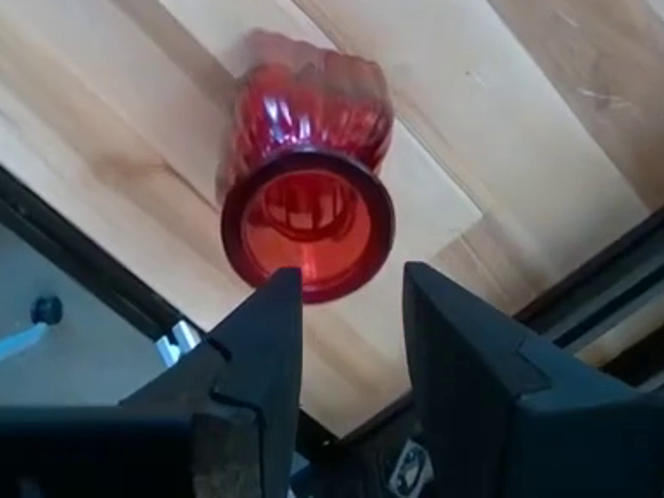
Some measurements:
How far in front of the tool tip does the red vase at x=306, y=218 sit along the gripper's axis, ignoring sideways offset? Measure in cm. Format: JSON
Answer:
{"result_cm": 2}
